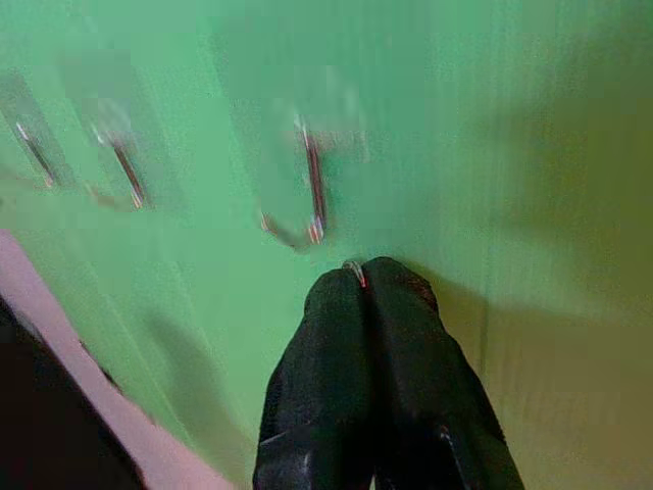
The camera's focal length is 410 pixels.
Input: How far is the surface at 196,377 from where the picture was taken? No need to be exact.
Output: 24 cm.
Input: How much distance separates the camera from the surface at 494,251? No need to be exact.
Output: 8 cm.
Input: Please tell me the depth of the surface at 361,184 as seen from the camera. No need to be exact.
Output: 9 cm.
Input: From the surface at 240,124, how far is the surface at 433,66? No need to be exact.
Output: 5 cm.
Input: distance camera the surface at 604,272
No need to be exact.
Output: 7 cm.
Input: How far away from the viewer does the surface at 361,71 sit? No need to be exact.
Output: 8 cm.
Input: Tell me which of the surface at 240,124 and the surface at 433,66 sits nearer to the lens.
Output: The surface at 433,66.
